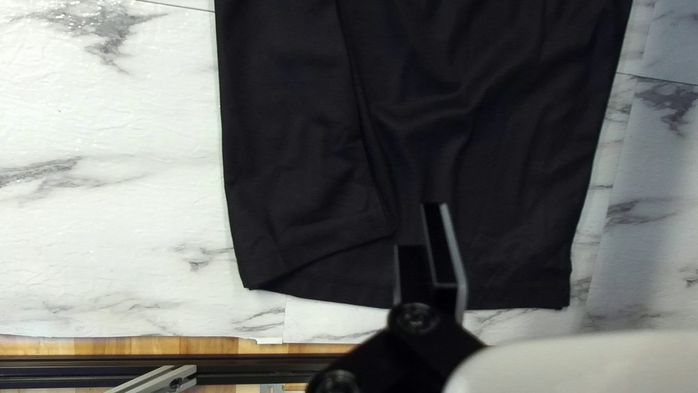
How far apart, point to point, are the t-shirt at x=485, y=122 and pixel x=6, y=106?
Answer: 38.0 cm or so.
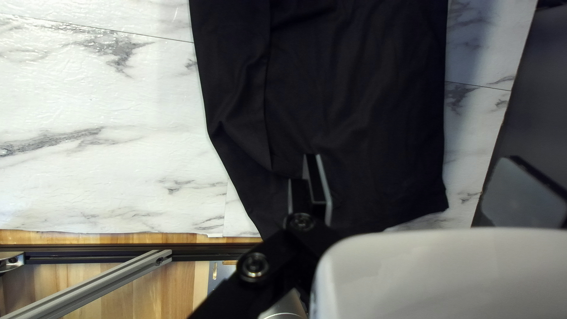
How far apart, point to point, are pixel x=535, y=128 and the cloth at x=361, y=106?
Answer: 30.3 cm or so.
